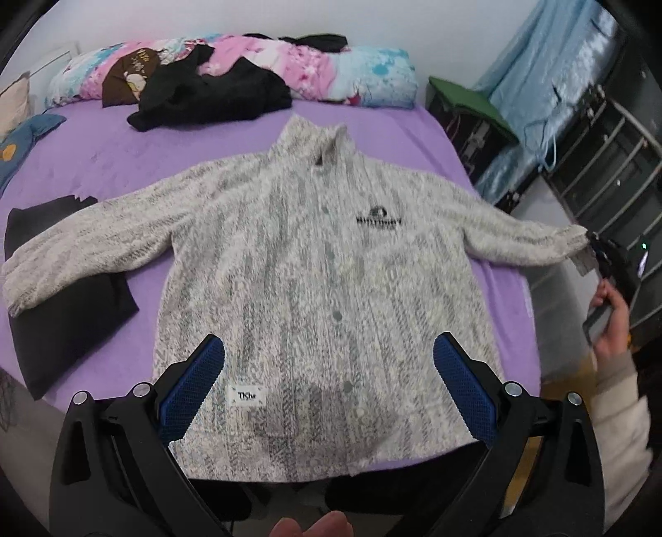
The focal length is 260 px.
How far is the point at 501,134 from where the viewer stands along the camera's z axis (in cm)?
78.4

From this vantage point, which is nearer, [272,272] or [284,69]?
[272,272]

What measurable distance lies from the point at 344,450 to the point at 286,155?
583 millimetres

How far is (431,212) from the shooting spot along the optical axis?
1.690 ft

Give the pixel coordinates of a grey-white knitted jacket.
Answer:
[315,264]

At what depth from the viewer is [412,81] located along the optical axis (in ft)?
2.486

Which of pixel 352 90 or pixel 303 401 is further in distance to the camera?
pixel 352 90

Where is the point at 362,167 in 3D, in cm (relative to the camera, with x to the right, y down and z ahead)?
(8.1, -25.1, 57.7)

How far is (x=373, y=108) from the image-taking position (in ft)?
2.718

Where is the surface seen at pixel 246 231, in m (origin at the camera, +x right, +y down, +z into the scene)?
(-0.142, -0.069, 0.422)

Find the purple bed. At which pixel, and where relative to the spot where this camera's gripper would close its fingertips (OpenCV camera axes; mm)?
(124, 165), offset (-527, -307, 328)

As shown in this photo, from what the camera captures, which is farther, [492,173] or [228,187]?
[492,173]

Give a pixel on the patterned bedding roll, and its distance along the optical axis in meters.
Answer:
[331,74], 0.759 meters

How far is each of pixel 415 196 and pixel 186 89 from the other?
0.690 m

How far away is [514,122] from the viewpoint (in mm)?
791

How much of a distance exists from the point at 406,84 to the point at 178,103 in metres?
0.814

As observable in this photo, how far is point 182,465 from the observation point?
0.234 m

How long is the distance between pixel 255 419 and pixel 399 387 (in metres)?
0.210

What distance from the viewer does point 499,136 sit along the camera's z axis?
2.689 feet

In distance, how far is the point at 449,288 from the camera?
0.426m
